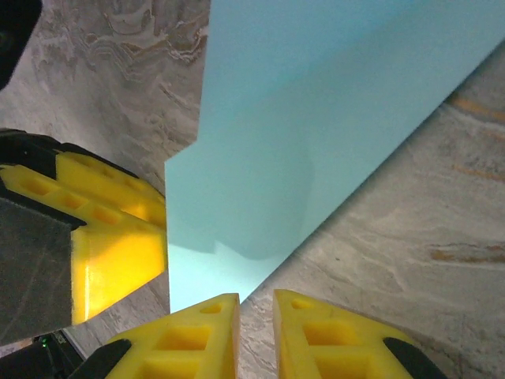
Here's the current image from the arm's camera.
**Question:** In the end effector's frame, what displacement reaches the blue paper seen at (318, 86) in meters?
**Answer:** Right 0.018 metres; up 0.061 metres; forward 0.025 metres

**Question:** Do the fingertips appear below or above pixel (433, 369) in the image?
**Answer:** Above

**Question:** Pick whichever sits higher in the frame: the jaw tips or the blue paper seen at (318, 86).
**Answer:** The blue paper seen at (318, 86)

